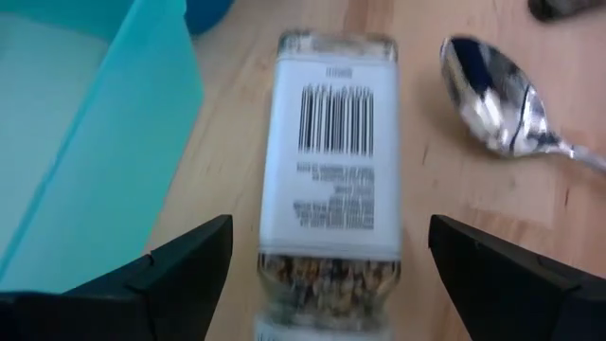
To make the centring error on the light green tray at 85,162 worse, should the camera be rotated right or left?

Right.

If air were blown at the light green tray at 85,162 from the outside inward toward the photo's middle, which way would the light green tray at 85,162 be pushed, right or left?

Right.

